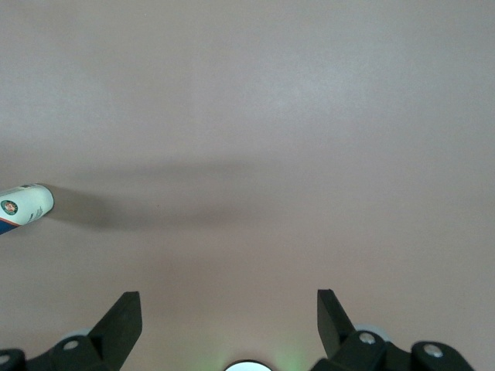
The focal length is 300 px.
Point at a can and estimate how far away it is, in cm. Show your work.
Location: (26, 202)
Endpoints: (18, 187), (28, 223)
Span in the image = sqrt((28 - 18)^2 + (223 - 187)^2) = 37 px
Real span ≈ 7.1 cm
Distance from the camera = focal length * real span / span in the image = 300 * 7.1 / 37 = 57.6 cm
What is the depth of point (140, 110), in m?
0.588
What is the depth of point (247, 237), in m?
0.635
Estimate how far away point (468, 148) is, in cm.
57.7
